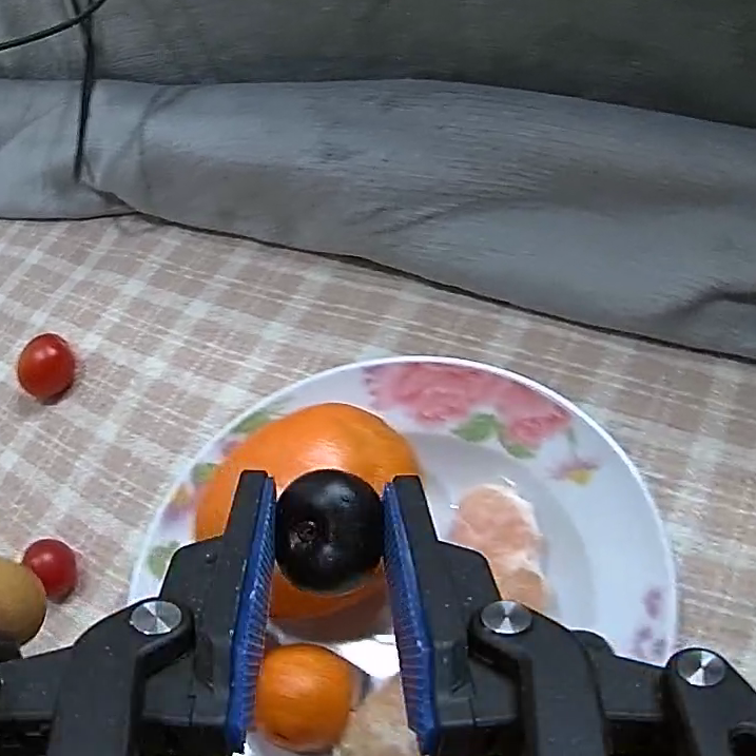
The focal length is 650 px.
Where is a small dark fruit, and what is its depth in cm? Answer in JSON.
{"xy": [329, 518], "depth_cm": 11.7}
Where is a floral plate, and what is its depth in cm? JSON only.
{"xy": [476, 422], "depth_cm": 22.4}
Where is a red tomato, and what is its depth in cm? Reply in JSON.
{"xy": [49, 560], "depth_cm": 24.1}
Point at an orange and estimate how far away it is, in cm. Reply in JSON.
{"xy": [306, 684], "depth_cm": 17.1}
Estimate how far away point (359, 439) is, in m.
0.19
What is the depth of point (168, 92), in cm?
33.3
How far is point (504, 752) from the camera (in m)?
0.06
